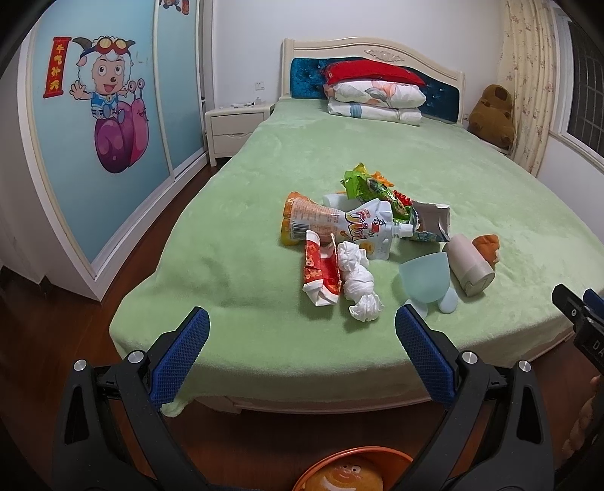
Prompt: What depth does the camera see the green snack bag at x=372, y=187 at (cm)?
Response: The camera is 32.5 cm from the green snack bag at x=372, y=187.

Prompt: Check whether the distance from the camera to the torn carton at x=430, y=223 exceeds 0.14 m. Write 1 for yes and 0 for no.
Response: 1

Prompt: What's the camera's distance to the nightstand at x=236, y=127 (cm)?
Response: About 163.8 cm from the camera.

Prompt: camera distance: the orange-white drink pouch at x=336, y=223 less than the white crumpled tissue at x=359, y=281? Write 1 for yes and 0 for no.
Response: 0

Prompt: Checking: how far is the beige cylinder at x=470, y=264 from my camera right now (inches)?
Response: Estimated at 9.3 in.

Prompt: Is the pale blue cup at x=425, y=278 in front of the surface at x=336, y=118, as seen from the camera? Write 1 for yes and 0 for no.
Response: 1

